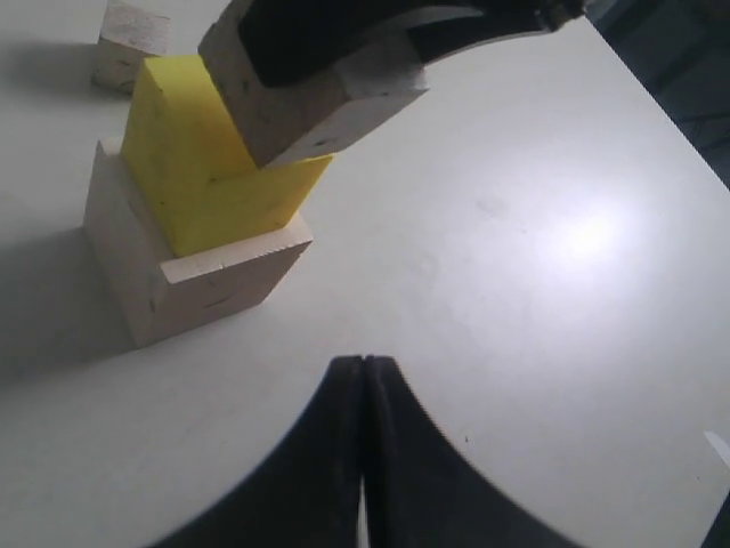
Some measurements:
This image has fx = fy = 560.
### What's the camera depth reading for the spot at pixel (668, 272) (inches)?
I'd estimate 23.3 inches.

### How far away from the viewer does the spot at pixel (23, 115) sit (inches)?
Estimated at 13.2 inches.

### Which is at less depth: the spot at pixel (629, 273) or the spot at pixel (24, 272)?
The closer one is the spot at pixel (24, 272).

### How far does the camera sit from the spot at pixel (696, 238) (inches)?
25.9 inches from the camera.

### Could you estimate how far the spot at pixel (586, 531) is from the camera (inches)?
The spot at pixel (586, 531) sits about 14.9 inches away.

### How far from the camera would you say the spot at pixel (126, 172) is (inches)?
That's 10.1 inches.

